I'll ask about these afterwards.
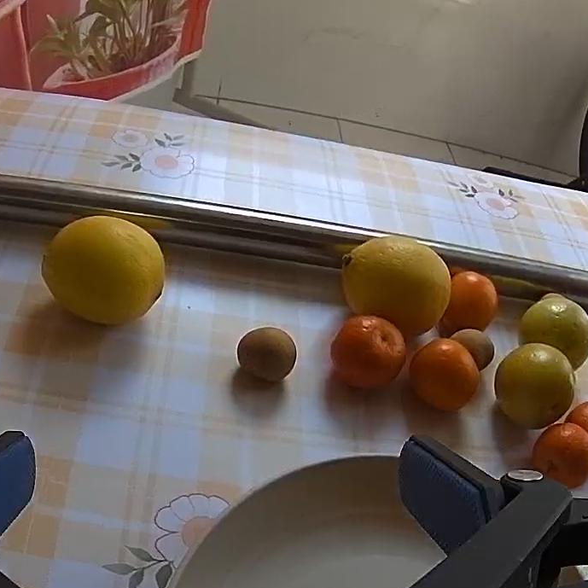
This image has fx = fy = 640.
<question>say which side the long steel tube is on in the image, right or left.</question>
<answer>left</answer>
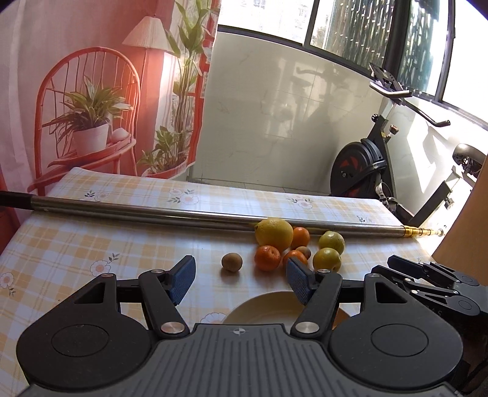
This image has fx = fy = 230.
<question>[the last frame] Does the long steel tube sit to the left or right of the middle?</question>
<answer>right</answer>
